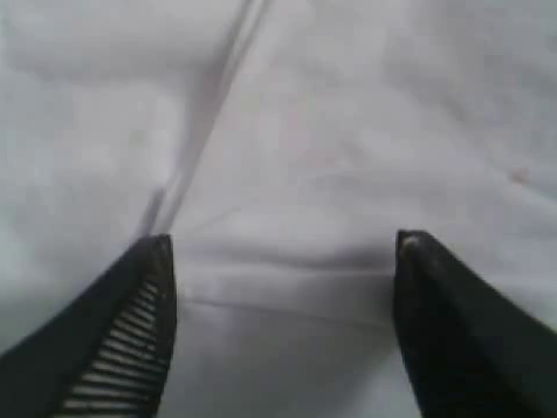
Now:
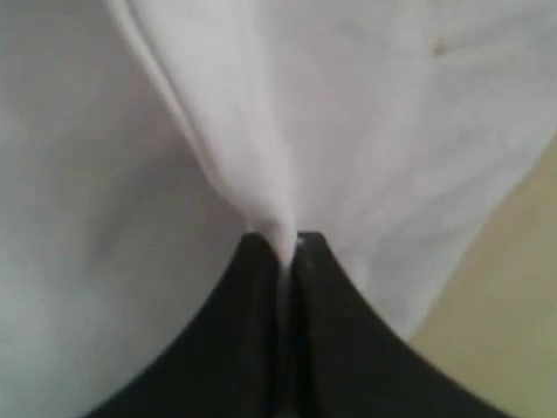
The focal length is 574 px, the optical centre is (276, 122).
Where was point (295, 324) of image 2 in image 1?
on the gripper
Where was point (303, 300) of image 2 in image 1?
on the gripper
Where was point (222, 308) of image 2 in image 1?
on the gripper
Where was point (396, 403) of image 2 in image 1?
on the gripper
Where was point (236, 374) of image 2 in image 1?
on the gripper
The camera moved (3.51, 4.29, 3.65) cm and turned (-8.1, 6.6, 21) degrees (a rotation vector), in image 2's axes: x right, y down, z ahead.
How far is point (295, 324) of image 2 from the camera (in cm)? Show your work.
Match in image 1: it moves with the camera, so can't triangulate
Estimated depth ≈ 10.0 cm
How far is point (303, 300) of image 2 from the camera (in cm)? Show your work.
Match in image 1: it moves with the camera, so can't triangulate
Estimated depth ≈ 9.0 cm
